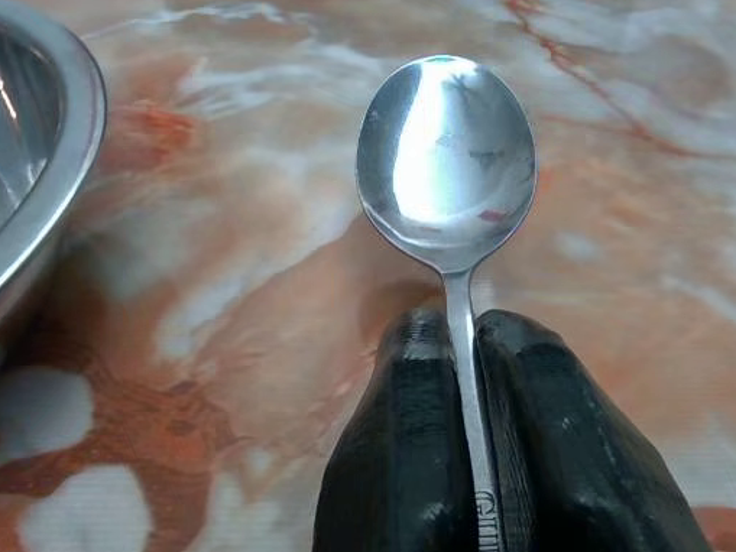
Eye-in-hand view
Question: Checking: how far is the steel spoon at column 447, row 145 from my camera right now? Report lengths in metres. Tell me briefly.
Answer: Looks like 0.133 m.

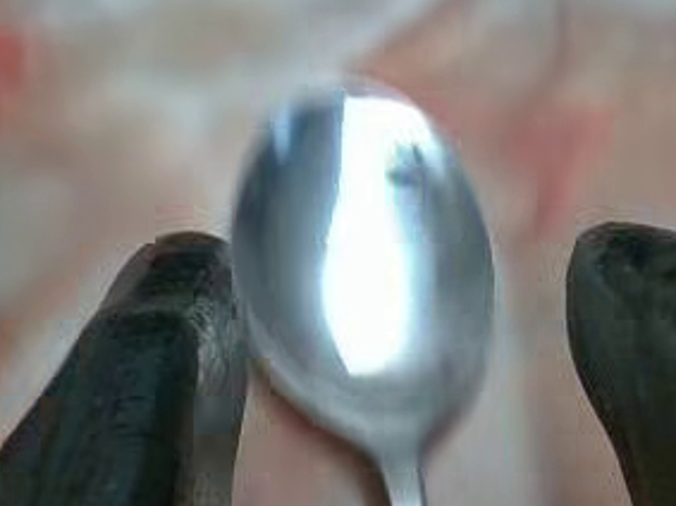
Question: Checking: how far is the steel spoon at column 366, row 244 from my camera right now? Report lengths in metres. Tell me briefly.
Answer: Looks like 0.144 m.

